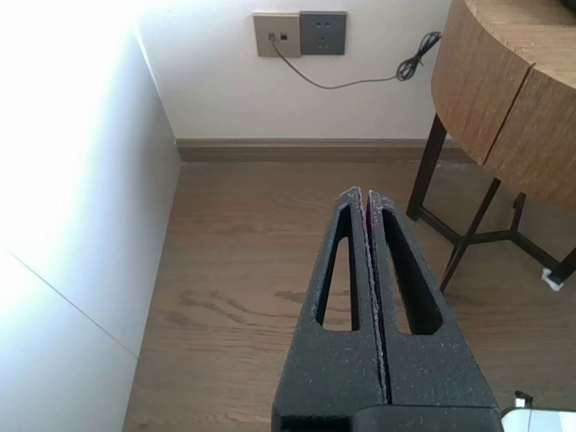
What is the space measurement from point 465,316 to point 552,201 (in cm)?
43.0

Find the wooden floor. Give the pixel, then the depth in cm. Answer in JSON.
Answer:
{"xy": [250, 284], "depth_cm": 91.8}

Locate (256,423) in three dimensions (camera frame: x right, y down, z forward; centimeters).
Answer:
(-5.7, 37.8, 77.4)

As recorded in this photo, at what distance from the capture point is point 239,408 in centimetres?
78.6

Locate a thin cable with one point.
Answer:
(329, 87)

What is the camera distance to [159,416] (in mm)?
793

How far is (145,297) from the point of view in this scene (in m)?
0.882

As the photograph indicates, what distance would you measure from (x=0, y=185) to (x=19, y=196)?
33 millimetres

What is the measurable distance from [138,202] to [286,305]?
1.171ft

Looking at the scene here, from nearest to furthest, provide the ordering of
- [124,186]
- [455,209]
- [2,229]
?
[2,229] < [124,186] < [455,209]

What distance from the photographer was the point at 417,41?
0.820 m

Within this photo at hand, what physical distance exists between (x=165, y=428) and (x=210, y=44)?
0.729 metres

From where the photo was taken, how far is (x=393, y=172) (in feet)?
3.534

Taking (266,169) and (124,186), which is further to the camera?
(266,169)

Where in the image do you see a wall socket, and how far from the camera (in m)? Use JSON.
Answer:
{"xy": [306, 34], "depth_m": 0.814}

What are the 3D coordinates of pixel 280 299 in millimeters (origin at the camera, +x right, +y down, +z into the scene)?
(-17, 174, 895)

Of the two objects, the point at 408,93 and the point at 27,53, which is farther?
the point at 408,93

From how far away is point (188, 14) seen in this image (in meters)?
0.797

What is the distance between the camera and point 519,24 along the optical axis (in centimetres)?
44.6

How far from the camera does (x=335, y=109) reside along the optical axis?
3.211ft
